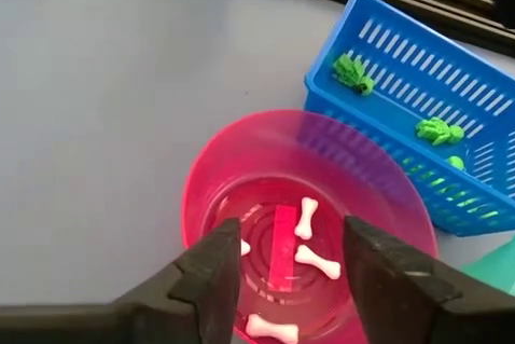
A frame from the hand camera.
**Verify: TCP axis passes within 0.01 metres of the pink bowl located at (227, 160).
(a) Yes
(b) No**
(b) No

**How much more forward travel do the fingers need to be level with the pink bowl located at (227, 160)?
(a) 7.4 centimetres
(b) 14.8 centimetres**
(a) 7.4 centimetres

